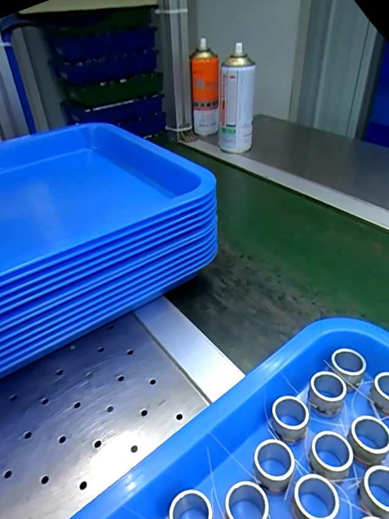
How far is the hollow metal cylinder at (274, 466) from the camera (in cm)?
23.5
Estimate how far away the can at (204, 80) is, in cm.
79.3
